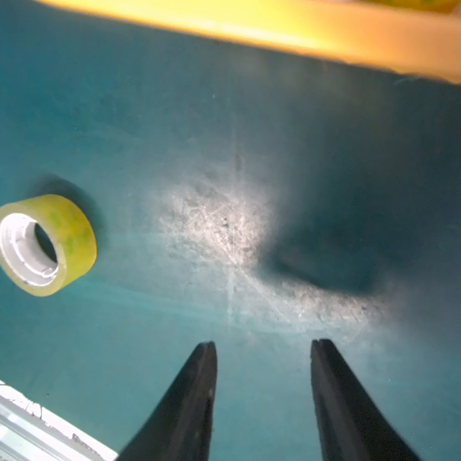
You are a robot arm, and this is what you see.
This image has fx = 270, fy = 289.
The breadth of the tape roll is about 4.5 cm.
